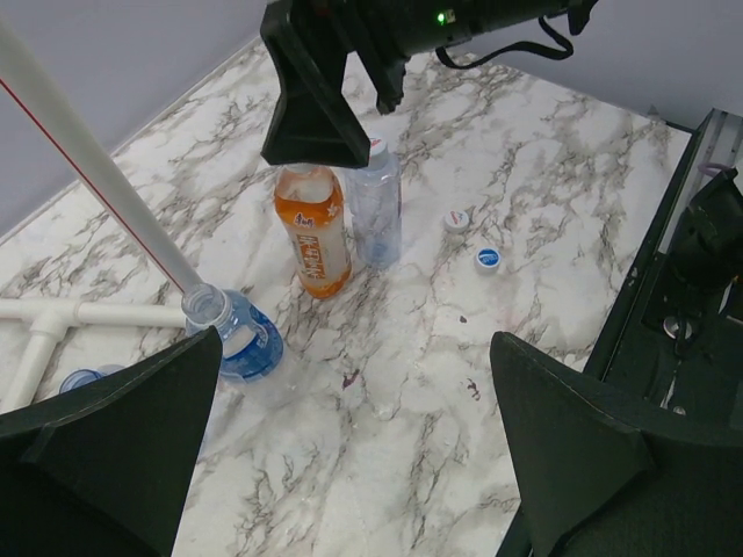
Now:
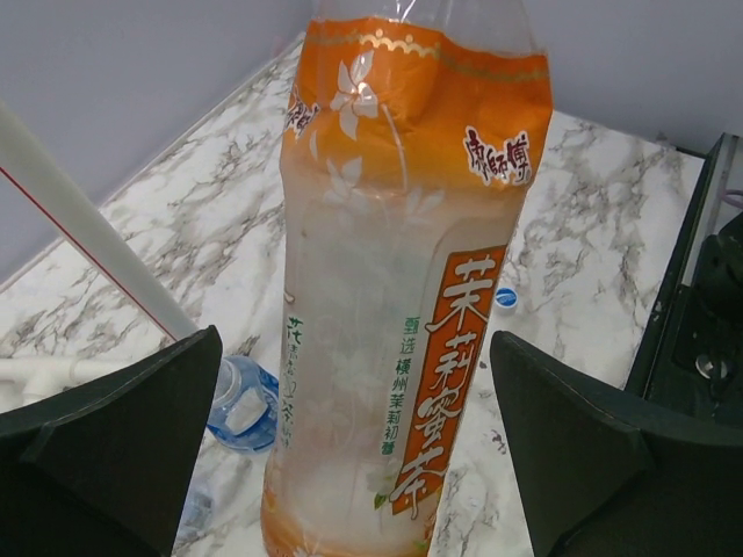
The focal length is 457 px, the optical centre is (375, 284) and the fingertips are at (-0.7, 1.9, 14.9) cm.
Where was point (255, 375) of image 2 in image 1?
[247, 310]
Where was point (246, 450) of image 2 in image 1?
[236, 378]
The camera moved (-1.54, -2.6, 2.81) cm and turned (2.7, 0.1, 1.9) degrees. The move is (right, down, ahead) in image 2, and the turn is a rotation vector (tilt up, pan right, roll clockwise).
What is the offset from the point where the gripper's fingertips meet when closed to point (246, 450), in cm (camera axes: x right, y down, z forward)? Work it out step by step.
Same point in image 1: (236, 378)
Lens distortion: small
Without the rotation = (236, 378) rotated by (-2.7, -0.1, -1.9) degrees = (237, 405)
Parallax in y = 405 - 450 = -45 px
Pixels from centre = 405 - 284 = 121 px
Depth = (focal length * move down - pixels from centre * move ahead) / parallax = (457 * (-2.6) - 121 * 2.81) / (-45) = (-1188.2 - 340.01) / (-45) = -1528.21 / (-45) = 34.0 cm
Right of the camera ~ -9.7 cm
Down from the camera ~ 12.5 cm
From the fingertips = (right, down, depth) - fingertips = (-9.7, 12.5, 34.0) - (-0.7, 1.9, 14.9) = (-9.0, 10.6, 19.1) cm
Between the fingers? no
